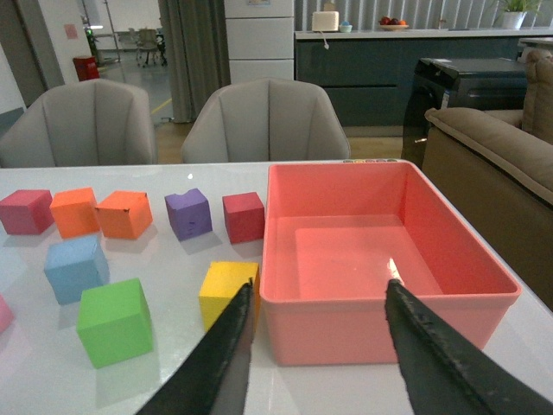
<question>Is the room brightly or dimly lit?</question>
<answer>Brightly lit</answer>
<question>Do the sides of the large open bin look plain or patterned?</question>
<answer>Plain</answer>
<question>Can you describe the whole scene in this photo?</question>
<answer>A white table holds several colourful cubes and an open, empty plastic bin, with dark gripper fingers reaching in from the bottom edge. Two grey chairs stand behind the table and a brown sofa is on the right. A kitchen-style counter and cabinets are in the background.</answer>
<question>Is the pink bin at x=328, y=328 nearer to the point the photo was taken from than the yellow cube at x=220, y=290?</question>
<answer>yes</answer>
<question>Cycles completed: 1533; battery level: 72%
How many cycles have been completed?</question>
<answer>1533 cycles have been completed.</answer>
